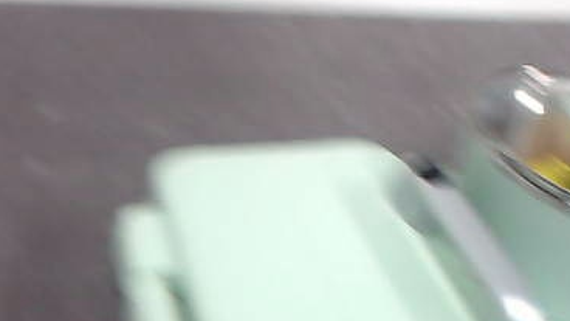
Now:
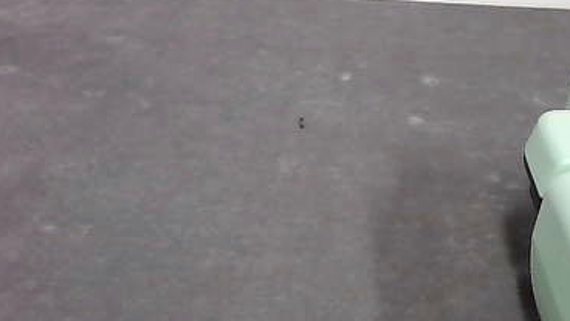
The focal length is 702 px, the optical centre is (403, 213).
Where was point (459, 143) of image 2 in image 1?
[81, 190]
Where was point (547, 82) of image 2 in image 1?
[168, 103]
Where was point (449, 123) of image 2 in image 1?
[71, 167]
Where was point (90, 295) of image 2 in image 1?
out of view
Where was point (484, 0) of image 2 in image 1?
out of view
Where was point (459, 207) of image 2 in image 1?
[80, 265]
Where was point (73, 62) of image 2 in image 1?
out of view
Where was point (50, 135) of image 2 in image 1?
out of view
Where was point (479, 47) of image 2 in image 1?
[103, 61]
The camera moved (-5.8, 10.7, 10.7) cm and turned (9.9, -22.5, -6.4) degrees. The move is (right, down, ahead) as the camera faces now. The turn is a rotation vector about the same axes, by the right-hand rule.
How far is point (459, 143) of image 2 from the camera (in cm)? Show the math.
In image 1: (81, 190)
Lens distortion: small
Corrected for the turn = (81, 190) rotated by (-9.9, 22.5, 6.4) degrees = (373, 292)
Parallax in y = 292 - 143 = 149 px
Pixels from centre = 292 - 213 = 79 px
Depth = (focal length * move down - pixels from centre * move ahead) / parallax = (702 * 10.7 - 79 * 10.7) / 149 = (7511.4 - 845.3) / 149 = 6666.1 / 149 = 44.7 cm
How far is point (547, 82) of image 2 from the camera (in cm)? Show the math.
In image 1: (168, 103)
Lens distortion: small
Corrected for the turn = (168, 103) rotated by (-9.9, 22.5, 6.4) degrees = (459, 220)
Parallax in y = 220 - 82 = 138 px
Pixels from centre = 220 - 213 = 7 px
Depth = (focal length * move down - pixels from centre * move ahead) / parallax = (702 * 10.7 - 7 * 10.7) / 138 = (7511.4 - 74.9) / 138 = 7436.5 / 138 = 53.9 cm
